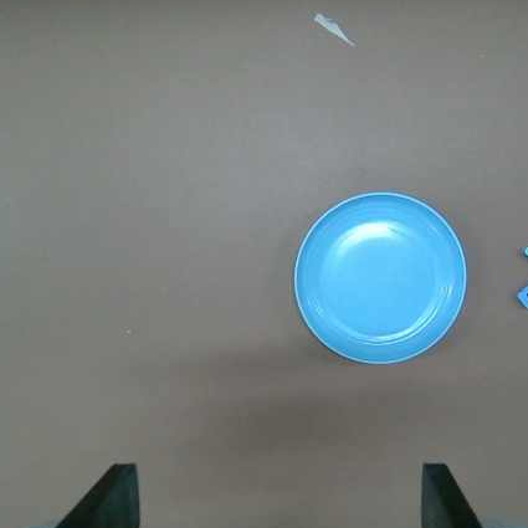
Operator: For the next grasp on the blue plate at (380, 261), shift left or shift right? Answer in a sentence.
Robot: Relative to the gripper, the blue plate at (380, 261) is on the right.
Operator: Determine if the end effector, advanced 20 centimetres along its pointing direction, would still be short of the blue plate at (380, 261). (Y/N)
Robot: Y
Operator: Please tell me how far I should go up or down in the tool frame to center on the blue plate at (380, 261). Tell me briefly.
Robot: The gripper should go 6.3 centimetres up.
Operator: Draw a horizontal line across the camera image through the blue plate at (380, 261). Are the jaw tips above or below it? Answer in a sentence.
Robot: In the camera image, the jaw tips are below the blue plate at (380, 261).
